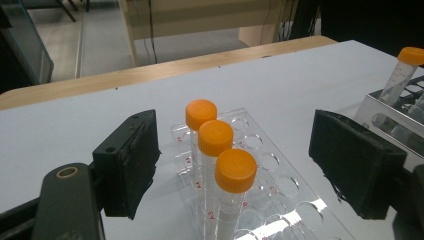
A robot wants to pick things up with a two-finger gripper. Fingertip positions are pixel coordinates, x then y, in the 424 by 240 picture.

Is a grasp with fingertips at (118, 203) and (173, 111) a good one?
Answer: No

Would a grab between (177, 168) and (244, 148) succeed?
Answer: Yes

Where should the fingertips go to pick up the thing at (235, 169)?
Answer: [[172, 139], [267, 201]]

